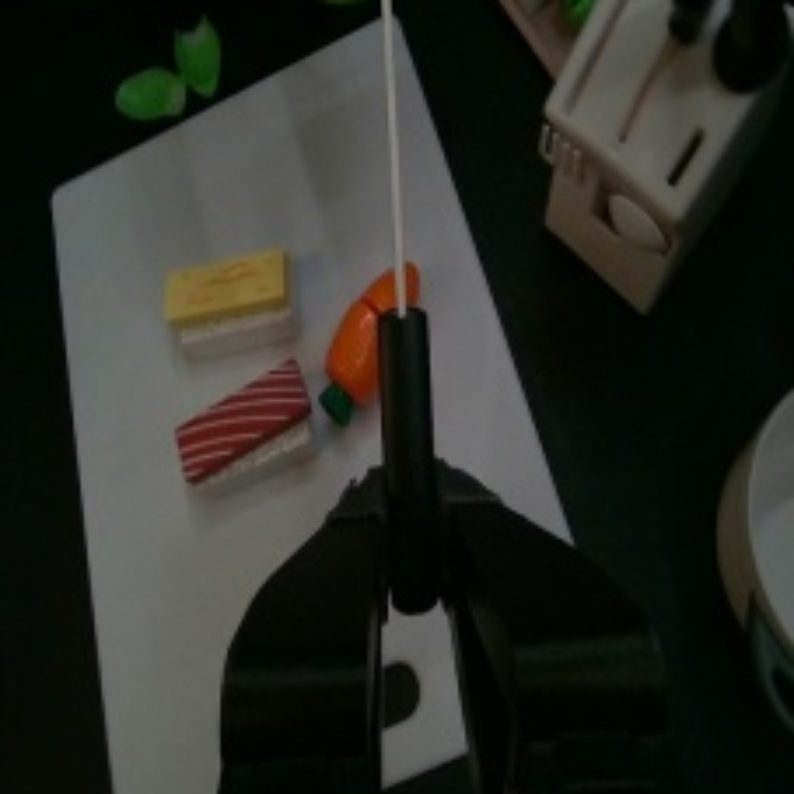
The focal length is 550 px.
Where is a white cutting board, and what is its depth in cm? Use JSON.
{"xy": [295, 162], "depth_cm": 40.2}
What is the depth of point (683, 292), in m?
0.328
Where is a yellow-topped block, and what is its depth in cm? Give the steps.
Location: (257, 281)
Edges: (165, 301), (285, 277)
Span in the image = sqrt((285 - 165)^2 + (301 - 277)^2) = 122 px
Physical span ≈ 8.2 cm
Distance = focal length * physical span / span in the image = 550 * 8.2 / 122 = 37.0 cm
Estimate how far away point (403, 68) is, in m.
0.408
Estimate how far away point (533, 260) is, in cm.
35.0
